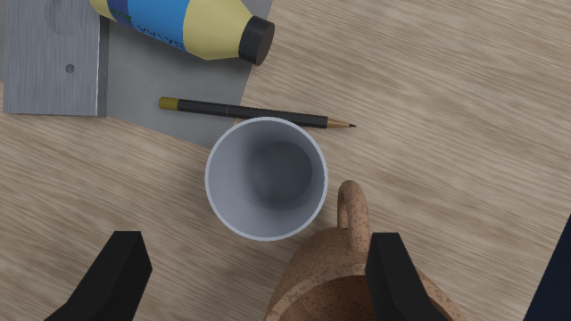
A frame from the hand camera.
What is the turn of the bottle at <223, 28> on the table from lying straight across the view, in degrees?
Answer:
roughly 24 deg
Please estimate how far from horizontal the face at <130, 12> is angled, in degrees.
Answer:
roughly 49 deg
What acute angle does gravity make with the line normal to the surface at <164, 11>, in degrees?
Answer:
roughly 25 deg
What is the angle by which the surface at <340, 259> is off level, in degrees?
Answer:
roughly 90 deg
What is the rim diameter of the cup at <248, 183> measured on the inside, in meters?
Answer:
roughly 0.06 metres
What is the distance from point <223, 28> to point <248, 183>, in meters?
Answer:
roughly 0.10 metres
